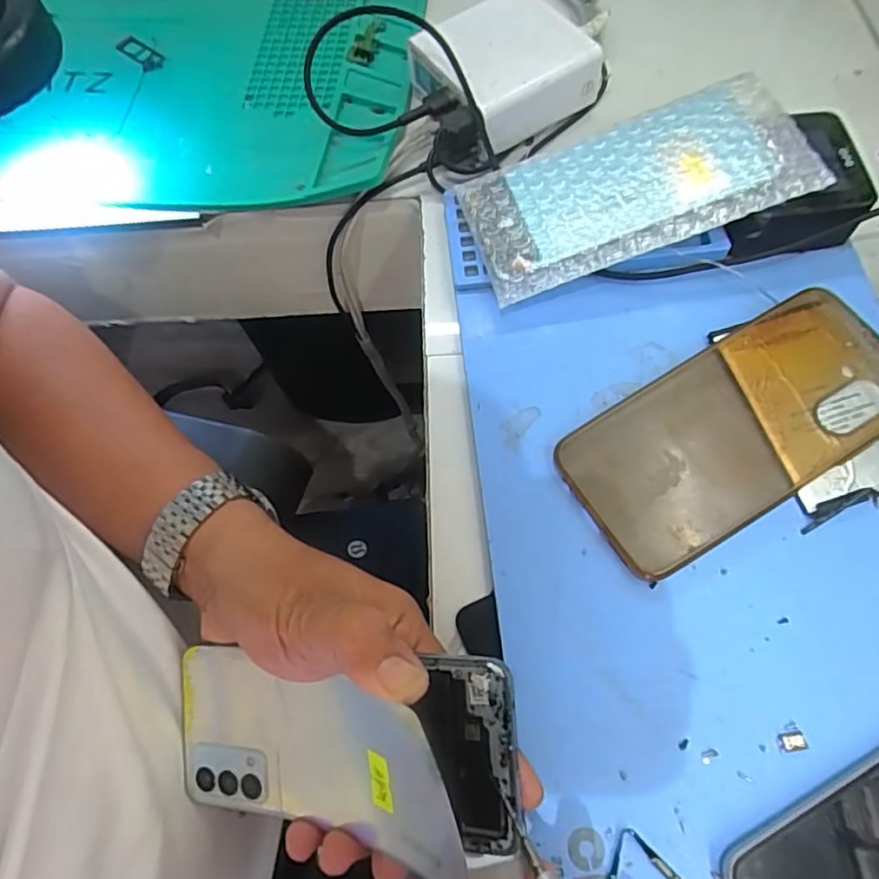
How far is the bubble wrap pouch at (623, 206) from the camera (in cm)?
32.2
